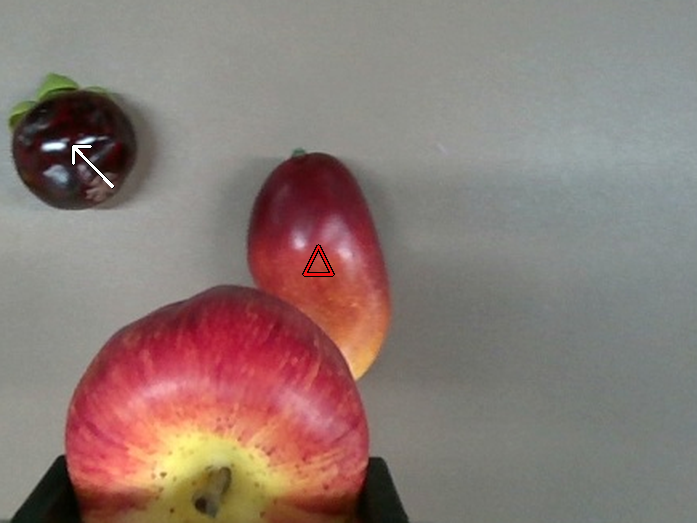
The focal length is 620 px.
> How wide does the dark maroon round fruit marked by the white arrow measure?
About 5.8 cm, judging by the image.
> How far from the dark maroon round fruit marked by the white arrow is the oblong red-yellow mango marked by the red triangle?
Around 12.7 cm.
